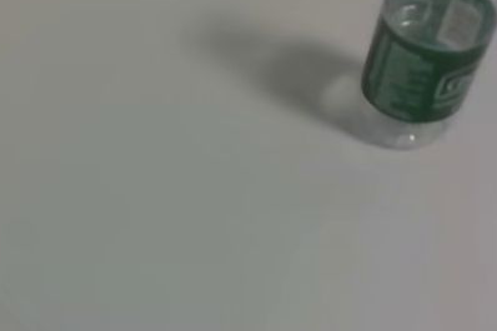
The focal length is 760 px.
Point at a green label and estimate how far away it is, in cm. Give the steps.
Location: (437, 21)
Edge pixels: (376, 32), (478, 66)
Size in the image = √((478 - 376)² + (66 - 32)²) = 108 px
Actual size ≈ 5.5 cm
Distance from the camera = focal length × actual size / size in the image = 760 × 5.5 / 108 = 38.7 cm
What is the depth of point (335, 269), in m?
0.401
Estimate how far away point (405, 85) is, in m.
0.409
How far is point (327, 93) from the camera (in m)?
0.480
